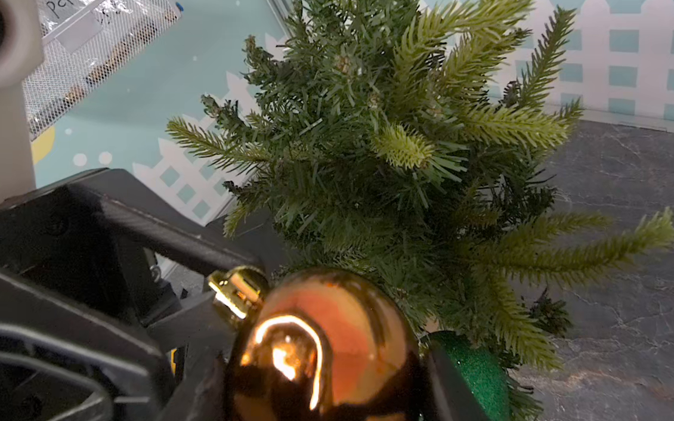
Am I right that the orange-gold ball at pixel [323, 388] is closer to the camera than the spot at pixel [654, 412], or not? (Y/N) Y
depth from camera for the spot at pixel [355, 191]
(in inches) 10.0 in
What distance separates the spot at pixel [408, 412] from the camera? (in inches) 3.4 in
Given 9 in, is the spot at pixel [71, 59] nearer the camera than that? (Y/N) N
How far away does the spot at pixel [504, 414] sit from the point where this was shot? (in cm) 22.9 cm
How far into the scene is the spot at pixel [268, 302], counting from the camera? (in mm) 91 mm
